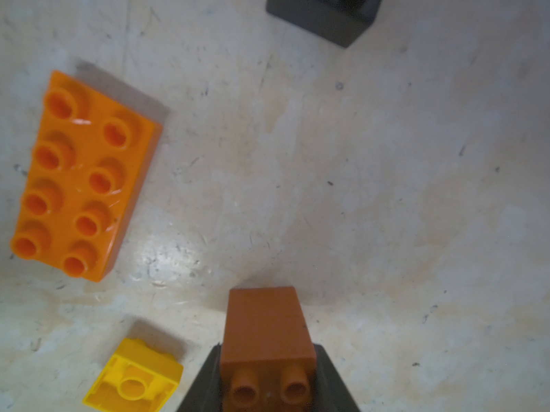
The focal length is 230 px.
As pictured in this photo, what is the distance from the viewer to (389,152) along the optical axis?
8.9cm

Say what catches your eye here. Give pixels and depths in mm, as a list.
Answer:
- brown brick (266, 321): 86 mm

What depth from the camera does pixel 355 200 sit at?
93 mm

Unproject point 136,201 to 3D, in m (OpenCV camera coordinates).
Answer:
(-0.050, -0.001, 0.082)

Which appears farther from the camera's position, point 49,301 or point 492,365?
point 492,365

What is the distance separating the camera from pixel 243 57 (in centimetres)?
7.5

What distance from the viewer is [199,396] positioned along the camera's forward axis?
64 mm

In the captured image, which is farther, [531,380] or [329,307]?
[531,380]

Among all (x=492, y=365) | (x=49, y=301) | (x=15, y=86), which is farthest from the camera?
(x=492, y=365)

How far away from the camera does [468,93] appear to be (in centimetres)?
8.6

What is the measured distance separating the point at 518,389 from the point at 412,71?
18.6cm

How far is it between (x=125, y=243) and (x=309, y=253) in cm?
7.3

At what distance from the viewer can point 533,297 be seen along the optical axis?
0.117 meters

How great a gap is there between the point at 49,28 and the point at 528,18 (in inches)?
5.86

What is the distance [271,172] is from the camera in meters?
0.086

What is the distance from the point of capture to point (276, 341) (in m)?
0.078

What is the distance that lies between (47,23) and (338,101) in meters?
0.089

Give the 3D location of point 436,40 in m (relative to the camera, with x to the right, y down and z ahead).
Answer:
(0.053, -0.050, 0.080)
